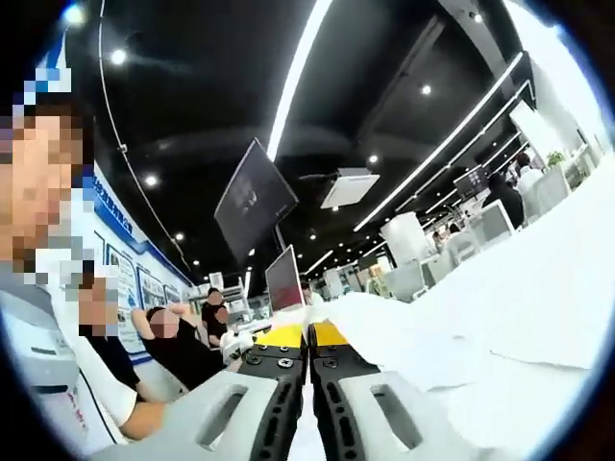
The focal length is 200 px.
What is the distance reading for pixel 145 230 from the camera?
2499 mm

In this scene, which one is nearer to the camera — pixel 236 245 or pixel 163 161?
pixel 236 245

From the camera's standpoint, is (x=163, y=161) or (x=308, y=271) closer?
(x=163, y=161)

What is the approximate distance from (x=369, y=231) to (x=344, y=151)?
11.973 ft

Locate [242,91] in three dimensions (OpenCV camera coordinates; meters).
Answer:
(-0.706, -1.533, 1.715)

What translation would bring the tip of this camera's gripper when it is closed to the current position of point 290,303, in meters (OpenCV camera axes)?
(-0.079, 0.218, 0.631)

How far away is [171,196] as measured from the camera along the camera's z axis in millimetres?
2607

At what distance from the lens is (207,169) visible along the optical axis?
8.148 ft

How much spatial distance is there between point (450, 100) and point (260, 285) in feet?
22.473

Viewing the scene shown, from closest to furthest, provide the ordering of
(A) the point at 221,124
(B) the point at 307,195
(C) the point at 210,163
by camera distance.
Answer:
(A) the point at 221,124 < (C) the point at 210,163 < (B) the point at 307,195

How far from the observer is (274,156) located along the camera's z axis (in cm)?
220.8

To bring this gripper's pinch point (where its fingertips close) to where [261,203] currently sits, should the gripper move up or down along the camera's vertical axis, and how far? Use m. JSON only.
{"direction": "up", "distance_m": 0.184}

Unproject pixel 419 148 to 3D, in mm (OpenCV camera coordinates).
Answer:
(2308, -1760, 3470)

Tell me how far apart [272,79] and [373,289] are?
2793 mm

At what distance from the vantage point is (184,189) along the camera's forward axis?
260.9 cm

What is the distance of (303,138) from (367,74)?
1.288 m

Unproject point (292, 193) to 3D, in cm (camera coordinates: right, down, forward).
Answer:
(-5.7, -14.7, 73.9)

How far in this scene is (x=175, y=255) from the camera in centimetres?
401.7

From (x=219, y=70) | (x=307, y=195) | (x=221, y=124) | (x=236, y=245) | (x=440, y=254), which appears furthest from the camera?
(x=307, y=195)

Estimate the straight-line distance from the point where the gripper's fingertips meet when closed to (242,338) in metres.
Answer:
0.264

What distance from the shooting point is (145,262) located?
7.365 ft

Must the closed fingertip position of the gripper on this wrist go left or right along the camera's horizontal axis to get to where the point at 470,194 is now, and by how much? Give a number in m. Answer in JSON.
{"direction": "right", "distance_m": 2.280}

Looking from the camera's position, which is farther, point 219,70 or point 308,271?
point 308,271

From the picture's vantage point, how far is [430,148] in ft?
11.625

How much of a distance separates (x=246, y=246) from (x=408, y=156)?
396.3cm

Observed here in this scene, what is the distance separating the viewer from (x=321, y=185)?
3706mm

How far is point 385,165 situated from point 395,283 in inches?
98.69
